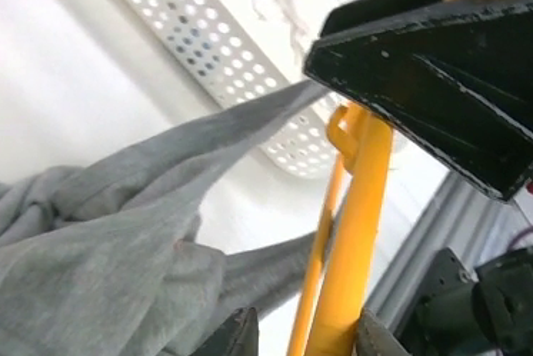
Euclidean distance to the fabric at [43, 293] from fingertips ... 12.2 centimetres
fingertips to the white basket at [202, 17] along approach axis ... 27.7 centimetres
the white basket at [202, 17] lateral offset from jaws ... 6.7 centimetres left
